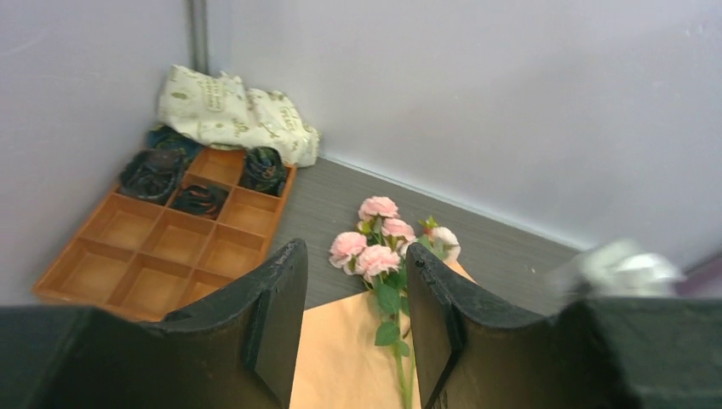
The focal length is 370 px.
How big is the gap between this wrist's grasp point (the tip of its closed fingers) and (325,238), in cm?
54.5

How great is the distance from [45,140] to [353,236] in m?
0.44

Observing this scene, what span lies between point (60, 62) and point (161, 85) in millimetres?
220

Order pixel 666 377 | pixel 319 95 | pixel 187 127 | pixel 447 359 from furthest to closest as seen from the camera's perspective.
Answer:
pixel 319 95 → pixel 187 127 → pixel 447 359 → pixel 666 377

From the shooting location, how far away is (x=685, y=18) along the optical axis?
1.726 feet

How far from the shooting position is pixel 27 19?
36.7 cm

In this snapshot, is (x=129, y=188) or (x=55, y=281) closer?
(x=55, y=281)

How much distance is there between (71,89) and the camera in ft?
1.47

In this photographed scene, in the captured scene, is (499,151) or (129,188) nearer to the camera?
(129,188)

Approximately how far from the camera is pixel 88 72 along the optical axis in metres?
0.47

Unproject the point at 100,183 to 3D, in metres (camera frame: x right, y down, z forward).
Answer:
(-0.404, -0.036, 0.566)

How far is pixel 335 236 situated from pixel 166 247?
0.938 feet

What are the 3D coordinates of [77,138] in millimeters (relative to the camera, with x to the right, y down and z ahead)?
(-379, -92, 487)

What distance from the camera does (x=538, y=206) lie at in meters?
0.82

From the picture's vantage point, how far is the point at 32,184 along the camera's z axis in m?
0.44

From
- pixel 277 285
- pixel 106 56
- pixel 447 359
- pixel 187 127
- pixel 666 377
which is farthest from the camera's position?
pixel 187 127

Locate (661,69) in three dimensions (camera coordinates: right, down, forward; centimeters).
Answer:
(47.8, -21.8, 57.7)

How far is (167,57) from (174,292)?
0.40 meters

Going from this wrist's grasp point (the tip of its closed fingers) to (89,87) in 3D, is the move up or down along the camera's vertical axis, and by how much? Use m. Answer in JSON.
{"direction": "up", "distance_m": 0.174}

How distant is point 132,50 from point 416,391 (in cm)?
65.6

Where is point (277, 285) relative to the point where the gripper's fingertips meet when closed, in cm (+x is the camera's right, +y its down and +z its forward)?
(-2.0, 0.3, -5.2)

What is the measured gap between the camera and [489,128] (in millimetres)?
708

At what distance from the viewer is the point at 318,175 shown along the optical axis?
30.71 inches

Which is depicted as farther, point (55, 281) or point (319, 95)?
point (319, 95)

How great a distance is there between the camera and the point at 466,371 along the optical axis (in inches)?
2.53

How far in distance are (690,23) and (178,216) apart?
819mm

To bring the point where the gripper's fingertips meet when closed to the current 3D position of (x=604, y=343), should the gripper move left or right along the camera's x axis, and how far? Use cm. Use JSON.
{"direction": "right", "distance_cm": 2.4}
